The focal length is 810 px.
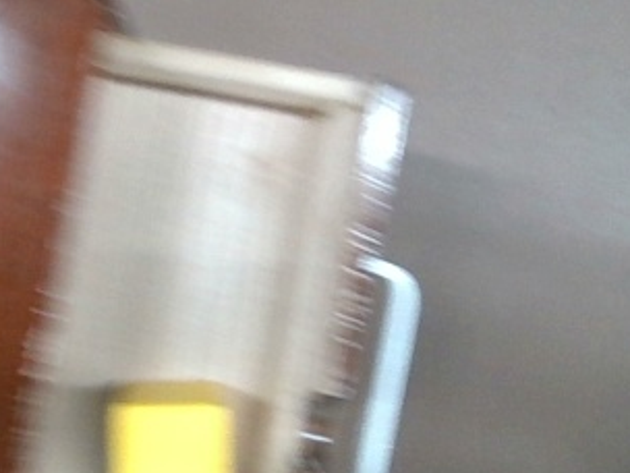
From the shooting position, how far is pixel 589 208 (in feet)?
1.857

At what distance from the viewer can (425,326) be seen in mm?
556

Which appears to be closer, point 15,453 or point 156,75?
point 15,453

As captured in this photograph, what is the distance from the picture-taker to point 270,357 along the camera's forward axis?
422 mm

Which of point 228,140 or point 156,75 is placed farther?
point 228,140

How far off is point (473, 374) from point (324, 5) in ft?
0.874

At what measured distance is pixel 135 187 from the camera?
407mm

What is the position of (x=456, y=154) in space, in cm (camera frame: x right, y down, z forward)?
(9.3, -5.4, 55.3)

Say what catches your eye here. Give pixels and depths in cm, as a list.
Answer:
- block [170,444]: 37.2 cm

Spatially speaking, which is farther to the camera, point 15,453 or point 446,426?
point 446,426

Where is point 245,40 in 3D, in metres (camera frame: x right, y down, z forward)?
(-0.047, -0.130, 0.532)

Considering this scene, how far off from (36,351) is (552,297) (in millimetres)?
368

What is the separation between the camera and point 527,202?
0.560 metres

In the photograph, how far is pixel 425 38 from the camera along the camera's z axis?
0.547 m

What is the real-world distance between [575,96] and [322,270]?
26.4 centimetres

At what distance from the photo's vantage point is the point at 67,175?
315 mm

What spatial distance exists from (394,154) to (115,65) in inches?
8.79

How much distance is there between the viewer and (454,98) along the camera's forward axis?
1.807 feet
